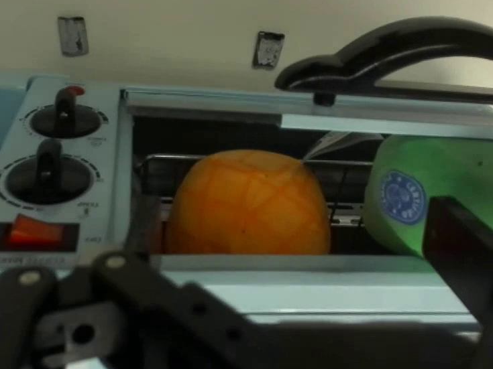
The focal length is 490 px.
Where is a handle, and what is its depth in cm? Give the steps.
Location: (415, 40)
Edge pixels: (445, 100), (451, 18)
Size in pixels = sqrt((451 - 445)**2 + (100 - 18)**2) = 82 px
Real size ~ 3.1 cm
Depth = focal length * real size / size in pixels = 490 * 3.1 / 82 = 18.5 cm
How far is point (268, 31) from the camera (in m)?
0.34
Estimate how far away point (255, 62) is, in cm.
35.0
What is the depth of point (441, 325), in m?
0.20
